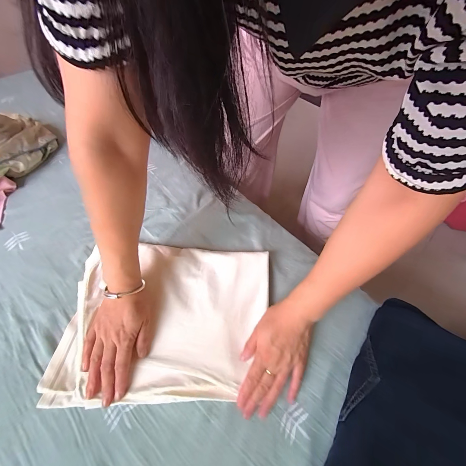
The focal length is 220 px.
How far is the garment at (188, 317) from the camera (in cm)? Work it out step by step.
Edges: (37, 406), (267, 253)
Actual size ≈ 46.6 cm
Size in pixels = √((267 − 37)² + (406 − 253)²) = 276 px
Distance = focal length × actual size / size in pixels = 220 × 46.6 / 276 = 37.1 cm
